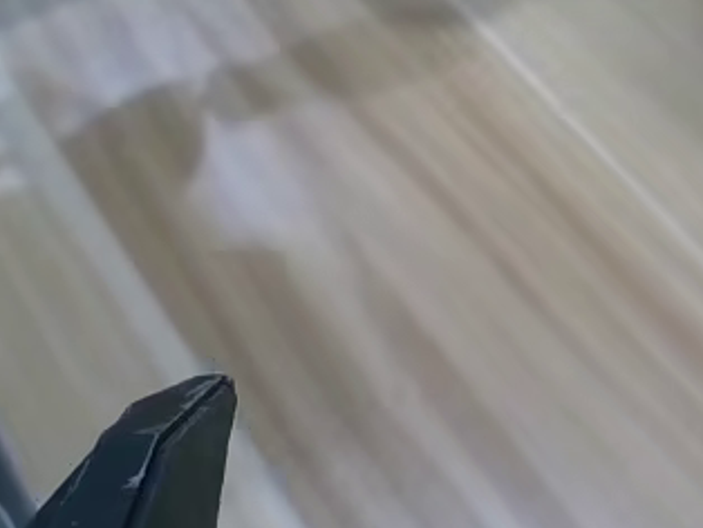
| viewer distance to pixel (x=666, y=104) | 0.275 m |
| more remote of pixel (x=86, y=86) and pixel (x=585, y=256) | pixel (x=86, y=86) |
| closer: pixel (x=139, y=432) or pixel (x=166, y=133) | pixel (x=139, y=432) |
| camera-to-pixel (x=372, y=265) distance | 0.250 m |
